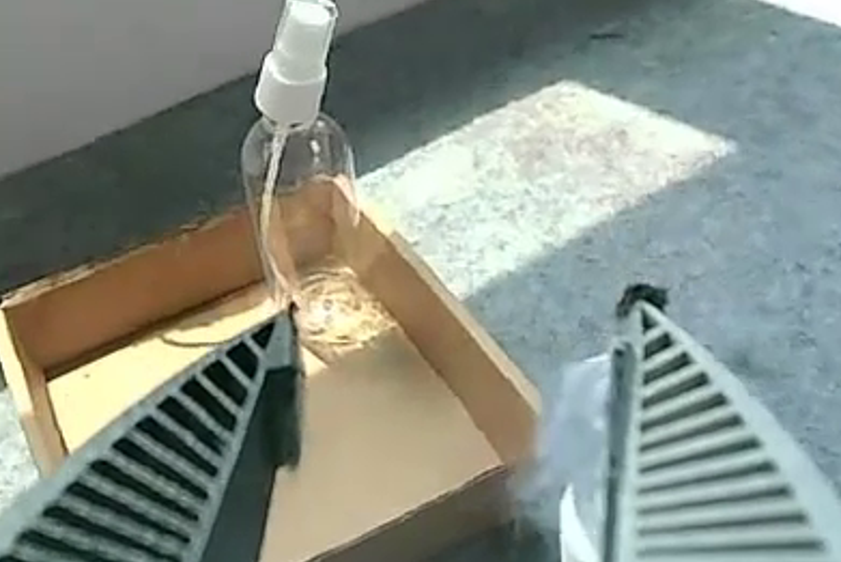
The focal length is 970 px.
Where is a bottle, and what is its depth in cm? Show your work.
Pixel: (295, 156)
Edge pixels: (241, 169), (352, 156)
Apparent size = √((352 − 241)² + (169 − 156)²) = 112 px
Physical size ≈ 4.2 cm
Distance from the camera = focal length × physical size ÷ apparent size = 970 × 4.2 ÷ 112 = 36.4 cm
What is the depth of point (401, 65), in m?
0.54
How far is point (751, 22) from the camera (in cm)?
54.5
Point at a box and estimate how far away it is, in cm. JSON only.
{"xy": [418, 414], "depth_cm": 36.1}
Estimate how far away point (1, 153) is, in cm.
48.5
